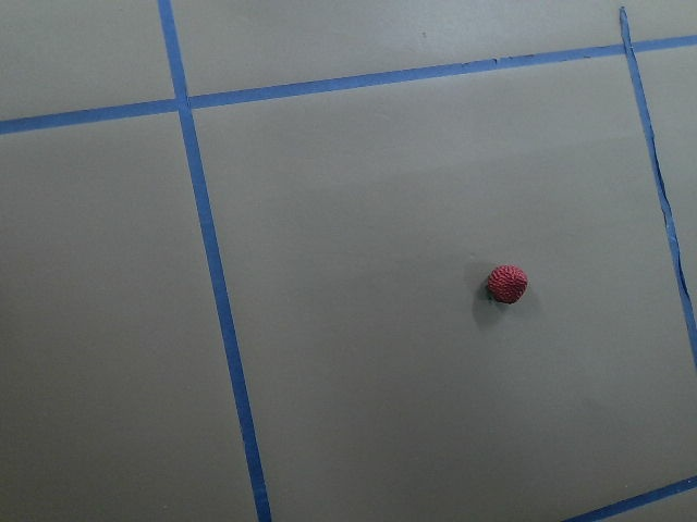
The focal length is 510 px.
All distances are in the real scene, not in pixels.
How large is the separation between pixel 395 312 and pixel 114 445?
0.228m

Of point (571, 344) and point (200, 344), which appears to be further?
point (571, 344)

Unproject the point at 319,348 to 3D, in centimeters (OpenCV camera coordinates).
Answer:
(-2.3, 6.6, 39.2)

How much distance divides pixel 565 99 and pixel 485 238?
0.149m

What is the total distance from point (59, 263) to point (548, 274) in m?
0.384

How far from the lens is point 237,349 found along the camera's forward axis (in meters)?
0.381

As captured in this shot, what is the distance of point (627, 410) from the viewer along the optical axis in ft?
1.428

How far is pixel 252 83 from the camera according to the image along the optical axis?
0.397 metres

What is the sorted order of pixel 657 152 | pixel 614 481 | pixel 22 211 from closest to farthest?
1. pixel 22 211
2. pixel 614 481
3. pixel 657 152

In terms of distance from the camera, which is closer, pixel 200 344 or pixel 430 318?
pixel 200 344

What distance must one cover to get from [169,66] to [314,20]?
121mm

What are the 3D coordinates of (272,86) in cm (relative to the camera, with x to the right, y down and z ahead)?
(-6.0, -14.0, 40.0)

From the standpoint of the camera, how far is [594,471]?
1.395 feet

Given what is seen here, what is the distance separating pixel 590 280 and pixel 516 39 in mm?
220

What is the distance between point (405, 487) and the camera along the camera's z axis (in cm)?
39.5

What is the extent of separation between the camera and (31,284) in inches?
14.11

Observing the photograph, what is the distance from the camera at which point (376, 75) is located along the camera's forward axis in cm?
41.6

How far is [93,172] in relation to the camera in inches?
14.63

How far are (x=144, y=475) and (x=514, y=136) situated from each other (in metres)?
0.397

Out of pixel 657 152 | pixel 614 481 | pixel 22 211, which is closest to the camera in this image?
pixel 22 211

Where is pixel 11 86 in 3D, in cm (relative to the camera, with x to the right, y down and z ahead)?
(-24.5, -12.9, 36.6)

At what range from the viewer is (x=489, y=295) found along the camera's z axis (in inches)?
16.55

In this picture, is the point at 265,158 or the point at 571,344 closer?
the point at 265,158
